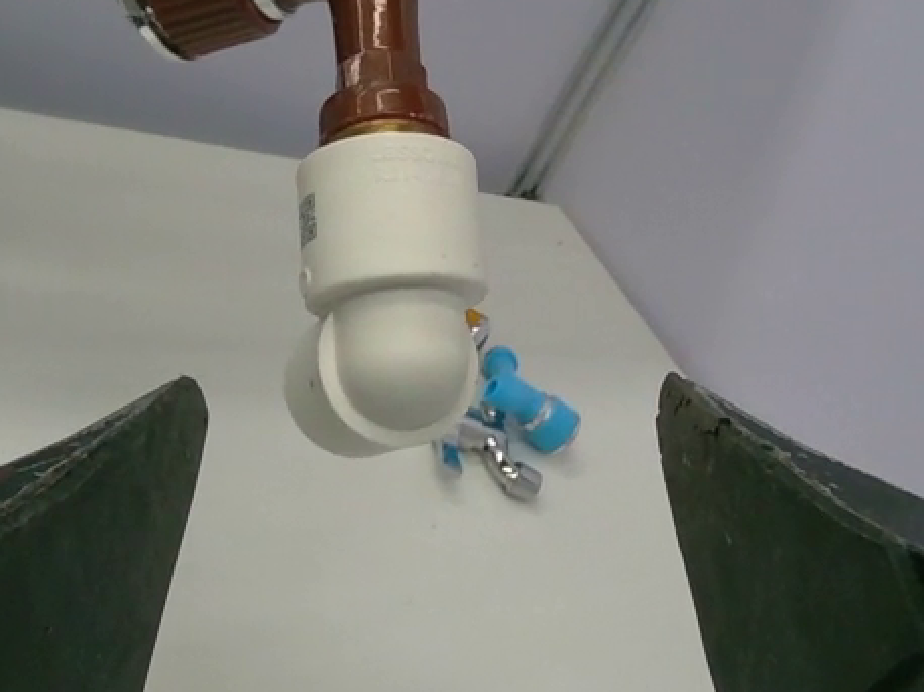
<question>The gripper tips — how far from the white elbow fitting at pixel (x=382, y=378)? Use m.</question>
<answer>0.013 m</answer>
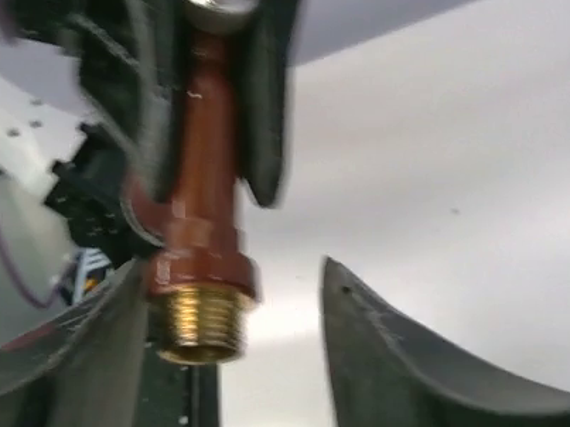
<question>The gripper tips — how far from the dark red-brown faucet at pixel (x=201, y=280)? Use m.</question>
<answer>0.028 m</answer>
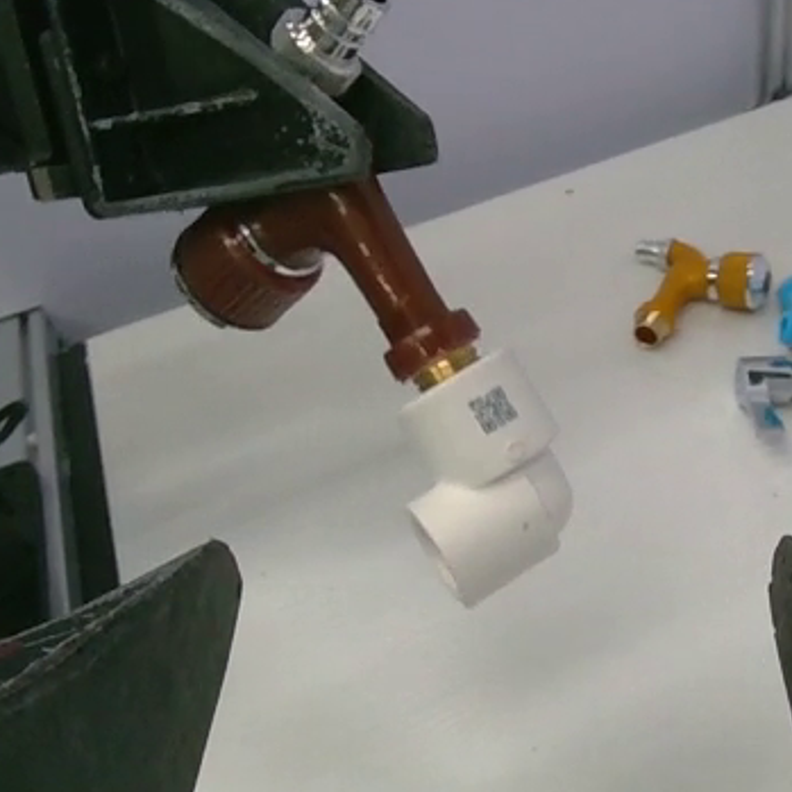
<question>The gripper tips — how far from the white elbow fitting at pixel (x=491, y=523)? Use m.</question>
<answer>0.088 m</answer>
